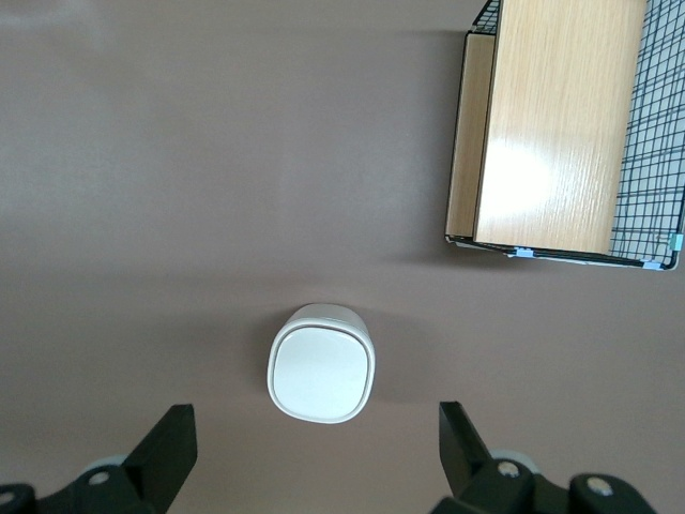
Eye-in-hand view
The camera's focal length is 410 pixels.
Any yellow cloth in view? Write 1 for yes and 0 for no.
0
Please tell me the depth of point <59, 301> as seen from the camera.
64.8 cm.
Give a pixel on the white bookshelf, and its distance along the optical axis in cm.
I can't see the white bookshelf here.
Locate the crate with one point.
<561, 129>
